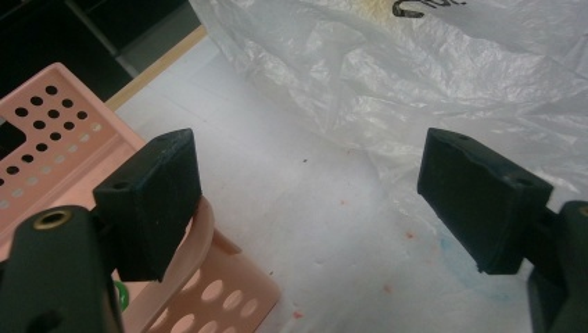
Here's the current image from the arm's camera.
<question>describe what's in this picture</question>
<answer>Two dark gripper fingers are open above a white surface with small red specks, with a pink perforated plastic basket on the left and crinkled clear plastic at the top right.</answer>
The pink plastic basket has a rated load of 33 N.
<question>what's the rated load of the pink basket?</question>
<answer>The pink basket is rated for 33 N.</answer>
<question>camera to point (315, 133) distance pls
Answer in inches.</question>
<answer>about 8.6 in</answer>
<question>How far is the bag at (416, 68) from me, looking through this camera in inches?</question>
<answer>about 8.0 in</answer>
<question>For the log: distance between point (315, 133) and point (219, 142) in inches?</question>
<answer>about 3.3 in</answer>
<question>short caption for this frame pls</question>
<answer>Open gripper over a white tabletop</answer>
<question>i need the depth for point (94, 22)
Answer in inches.</question>
<answer>about 51.4 in</answer>
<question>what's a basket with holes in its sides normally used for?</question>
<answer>It's normally used for holding and carrying small items.</answer>
